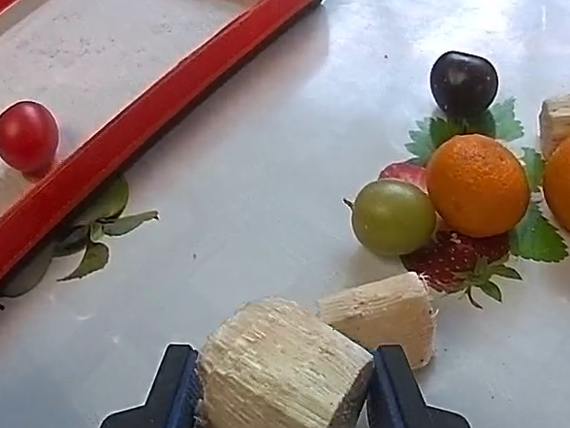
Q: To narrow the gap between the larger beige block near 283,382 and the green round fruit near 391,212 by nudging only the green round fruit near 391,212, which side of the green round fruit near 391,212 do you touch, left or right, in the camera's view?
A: right
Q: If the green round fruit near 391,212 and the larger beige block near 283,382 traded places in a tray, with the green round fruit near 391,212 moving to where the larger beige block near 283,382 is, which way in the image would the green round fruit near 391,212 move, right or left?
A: left
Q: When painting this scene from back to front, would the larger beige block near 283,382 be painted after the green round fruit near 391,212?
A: yes
